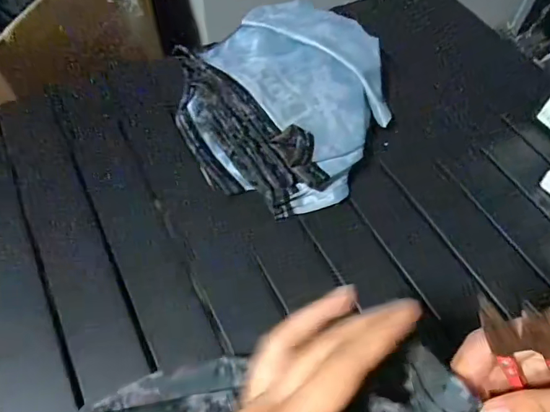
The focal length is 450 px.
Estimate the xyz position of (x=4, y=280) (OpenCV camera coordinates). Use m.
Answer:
(-0.243, 0.067, 0.417)

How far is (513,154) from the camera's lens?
50.4cm

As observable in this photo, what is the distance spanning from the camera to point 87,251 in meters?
0.433

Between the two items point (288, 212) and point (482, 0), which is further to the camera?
point (482, 0)

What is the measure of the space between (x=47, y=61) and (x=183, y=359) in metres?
0.393

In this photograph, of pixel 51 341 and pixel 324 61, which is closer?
pixel 51 341

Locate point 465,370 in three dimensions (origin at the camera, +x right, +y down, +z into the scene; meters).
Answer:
(0.082, 0.071, 0.191)

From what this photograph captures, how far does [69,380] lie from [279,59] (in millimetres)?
365

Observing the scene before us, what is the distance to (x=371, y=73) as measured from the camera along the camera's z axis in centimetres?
50.3

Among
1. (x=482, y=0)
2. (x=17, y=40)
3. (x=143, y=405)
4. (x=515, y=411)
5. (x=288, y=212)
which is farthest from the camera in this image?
(x=482, y=0)

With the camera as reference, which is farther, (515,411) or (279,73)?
(279,73)

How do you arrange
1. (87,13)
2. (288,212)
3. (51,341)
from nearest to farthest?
(51,341) → (288,212) → (87,13)

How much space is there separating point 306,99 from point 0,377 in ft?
1.206

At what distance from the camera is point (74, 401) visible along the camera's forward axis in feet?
1.181

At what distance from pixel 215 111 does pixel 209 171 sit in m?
0.062

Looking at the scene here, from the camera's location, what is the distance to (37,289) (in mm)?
412

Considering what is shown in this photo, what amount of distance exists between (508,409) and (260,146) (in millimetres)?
326

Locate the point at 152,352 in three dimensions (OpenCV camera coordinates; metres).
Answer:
(-0.102, 0.123, 0.382)

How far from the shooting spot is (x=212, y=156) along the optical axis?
490 mm

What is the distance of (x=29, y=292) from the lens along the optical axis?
16.13 inches

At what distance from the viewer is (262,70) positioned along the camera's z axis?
0.472 meters

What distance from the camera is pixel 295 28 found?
52.9 centimetres

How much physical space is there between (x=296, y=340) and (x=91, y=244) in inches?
11.64
